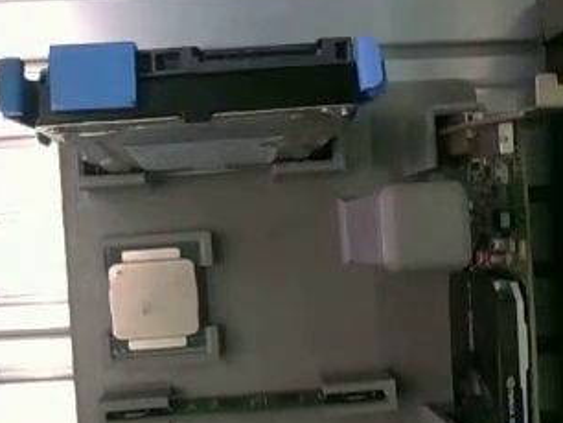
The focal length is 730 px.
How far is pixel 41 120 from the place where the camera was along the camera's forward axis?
0.220 metres

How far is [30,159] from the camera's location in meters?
0.373

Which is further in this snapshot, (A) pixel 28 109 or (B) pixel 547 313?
(B) pixel 547 313

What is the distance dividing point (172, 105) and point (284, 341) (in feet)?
0.588

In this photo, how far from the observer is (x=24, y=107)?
0.708ft

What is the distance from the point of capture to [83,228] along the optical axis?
1.200 feet

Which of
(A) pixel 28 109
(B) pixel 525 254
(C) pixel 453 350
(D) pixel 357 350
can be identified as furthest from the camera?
(D) pixel 357 350

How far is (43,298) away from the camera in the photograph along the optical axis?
372 mm

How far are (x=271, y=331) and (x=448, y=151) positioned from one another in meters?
0.125

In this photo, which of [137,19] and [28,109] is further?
[137,19]

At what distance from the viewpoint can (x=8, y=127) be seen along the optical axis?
374 millimetres

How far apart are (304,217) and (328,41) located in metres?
0.154

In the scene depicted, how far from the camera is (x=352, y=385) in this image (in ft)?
1.150

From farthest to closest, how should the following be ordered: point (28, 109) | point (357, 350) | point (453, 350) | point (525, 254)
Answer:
point (357, 350)
point (453, 350)
point (525, 254)
point (28, 109)

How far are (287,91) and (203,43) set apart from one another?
0.170m

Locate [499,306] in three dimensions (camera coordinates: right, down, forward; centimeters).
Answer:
(9.1, 4.0, 30.5)

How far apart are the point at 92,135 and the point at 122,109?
2.2cm

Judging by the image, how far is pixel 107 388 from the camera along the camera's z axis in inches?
14.25

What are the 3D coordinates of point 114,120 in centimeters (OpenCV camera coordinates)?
(-5.1, -2.8, 22.1)

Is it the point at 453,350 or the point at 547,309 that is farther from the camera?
the point at 547,309

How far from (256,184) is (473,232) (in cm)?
10.9

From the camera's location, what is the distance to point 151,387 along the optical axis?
0.362 metres

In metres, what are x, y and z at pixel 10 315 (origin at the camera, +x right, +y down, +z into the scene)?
(-0.141, 0.054, 0.370)
